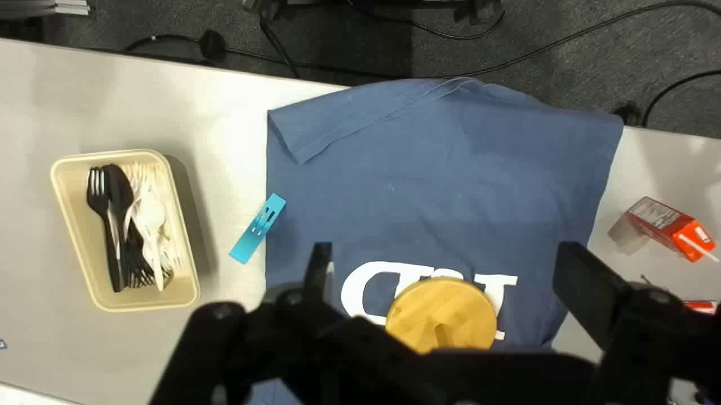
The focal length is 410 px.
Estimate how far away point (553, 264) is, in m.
0.572
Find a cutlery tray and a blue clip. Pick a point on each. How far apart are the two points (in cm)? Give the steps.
Cutlery tray: pixel (185, 270), depth: about 59.2 cm
Blue clip: pixel (257, 228), depth: about 50.2 cm
Gap in the image plane: about 14.2 cm
Depth gap = 59.2 - 50.2 = 9.0 cm
Straight-line distance = sqrt(gap in the image plane^2 + depth gap^2) = sqrt(14.2^2 + 9.0^2) = 16.8 cm
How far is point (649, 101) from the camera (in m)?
1.218
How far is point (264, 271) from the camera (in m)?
0.607
